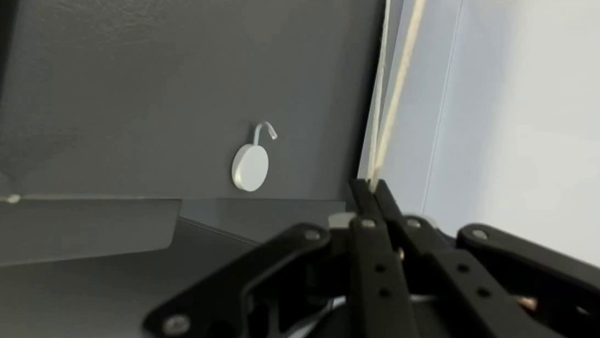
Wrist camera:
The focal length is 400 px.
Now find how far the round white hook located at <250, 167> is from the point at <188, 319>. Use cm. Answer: 20.3 centimeters
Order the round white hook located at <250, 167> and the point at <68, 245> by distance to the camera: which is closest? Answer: The point at <68, 245>
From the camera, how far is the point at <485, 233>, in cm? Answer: 12.0 centimeters
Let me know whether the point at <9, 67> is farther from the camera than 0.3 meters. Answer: No
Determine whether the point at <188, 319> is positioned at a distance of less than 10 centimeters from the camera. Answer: Yes
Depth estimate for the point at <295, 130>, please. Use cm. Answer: 34.0 centimeters
